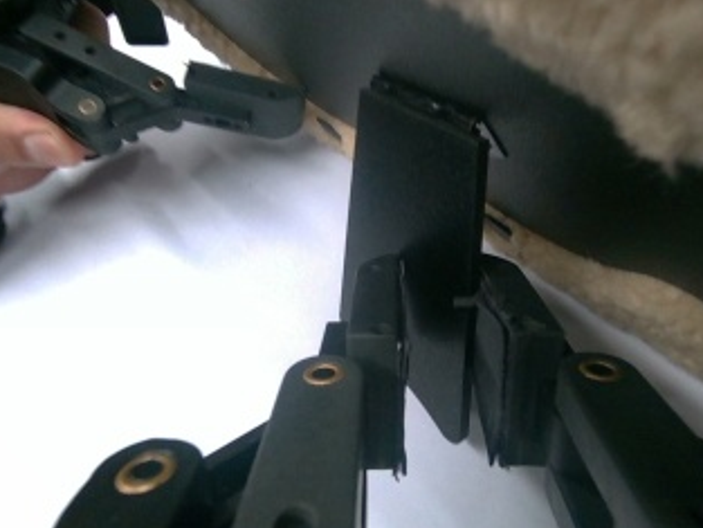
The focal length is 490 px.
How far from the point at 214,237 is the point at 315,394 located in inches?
5.94

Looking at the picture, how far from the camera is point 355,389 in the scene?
0.064m

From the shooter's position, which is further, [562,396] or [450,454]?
[450,454]

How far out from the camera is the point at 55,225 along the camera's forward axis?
261mm

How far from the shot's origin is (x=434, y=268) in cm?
9.2

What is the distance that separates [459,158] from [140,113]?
127mm

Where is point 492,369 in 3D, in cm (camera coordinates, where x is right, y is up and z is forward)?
(2.3, -1.7, 7.7)

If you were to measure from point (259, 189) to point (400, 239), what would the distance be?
4.75 inches

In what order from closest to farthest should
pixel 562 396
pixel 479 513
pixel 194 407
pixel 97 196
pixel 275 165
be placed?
pixel 562 396, pixel 479 513, pixel 194 407, pixel 275 165, pixel 97 196

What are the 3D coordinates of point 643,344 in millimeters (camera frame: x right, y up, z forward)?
(72, -20, 115)

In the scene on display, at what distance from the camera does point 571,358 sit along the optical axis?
0.225 ft

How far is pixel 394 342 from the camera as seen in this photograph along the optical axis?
0.072 metres

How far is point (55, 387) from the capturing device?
0.194 meters

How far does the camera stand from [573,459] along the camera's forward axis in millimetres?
67

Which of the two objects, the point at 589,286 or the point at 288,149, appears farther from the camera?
the point at 288,149

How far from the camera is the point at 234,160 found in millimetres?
227

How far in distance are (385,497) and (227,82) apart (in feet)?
0.455
